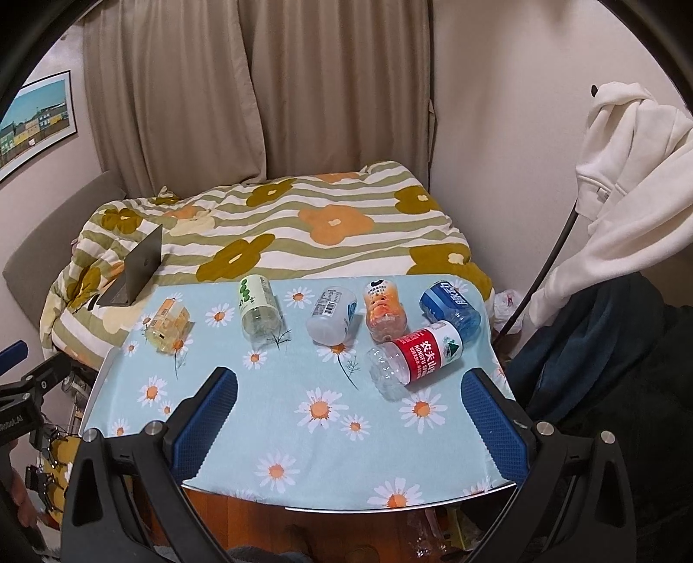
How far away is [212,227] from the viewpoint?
1068mm

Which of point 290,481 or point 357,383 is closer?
point 290,481

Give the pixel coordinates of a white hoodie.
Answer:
[628, 173]

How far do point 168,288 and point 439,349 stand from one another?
1.862 feet

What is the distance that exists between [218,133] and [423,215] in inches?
47.93

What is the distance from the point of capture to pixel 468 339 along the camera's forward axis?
0.366 metres

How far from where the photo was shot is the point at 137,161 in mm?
1178

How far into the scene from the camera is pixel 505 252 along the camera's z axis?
32.83 inches

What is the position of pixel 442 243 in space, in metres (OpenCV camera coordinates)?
(0.287, -0.158, 0.764)

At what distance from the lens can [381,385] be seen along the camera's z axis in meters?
0.348

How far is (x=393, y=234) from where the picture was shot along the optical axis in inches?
36.29

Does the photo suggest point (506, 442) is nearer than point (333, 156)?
Yes

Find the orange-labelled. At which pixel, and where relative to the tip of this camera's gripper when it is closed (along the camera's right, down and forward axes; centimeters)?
(168, 325), offset (-30.4, 1.5, 24.6)

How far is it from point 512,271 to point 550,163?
40.5 centimetres

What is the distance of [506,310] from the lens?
0.771m

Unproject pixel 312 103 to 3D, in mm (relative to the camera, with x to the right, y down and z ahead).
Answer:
(-198, -1075, 1202)

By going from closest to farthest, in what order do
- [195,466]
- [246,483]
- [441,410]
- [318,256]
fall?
[195,466] < [246,483] < [441,410] < [318,256]

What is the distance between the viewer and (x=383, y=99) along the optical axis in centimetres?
124.7

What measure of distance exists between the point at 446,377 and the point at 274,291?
13.26 inches
